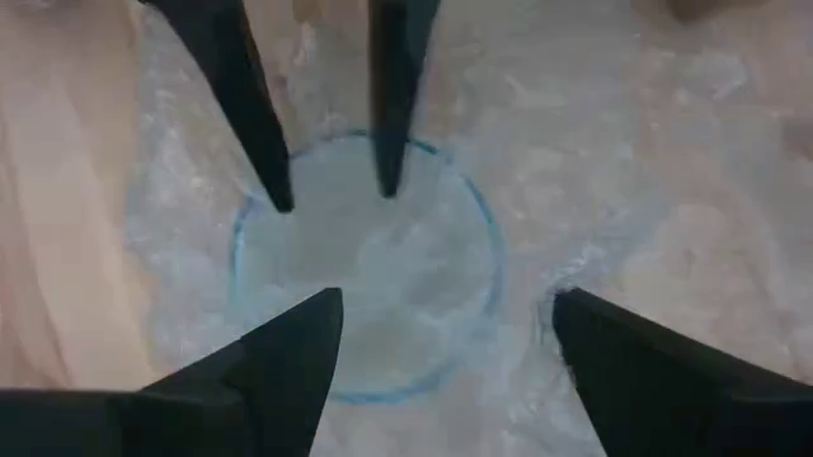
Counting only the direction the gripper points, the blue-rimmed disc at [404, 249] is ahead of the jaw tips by 4 inches.
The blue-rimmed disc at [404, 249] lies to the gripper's left.
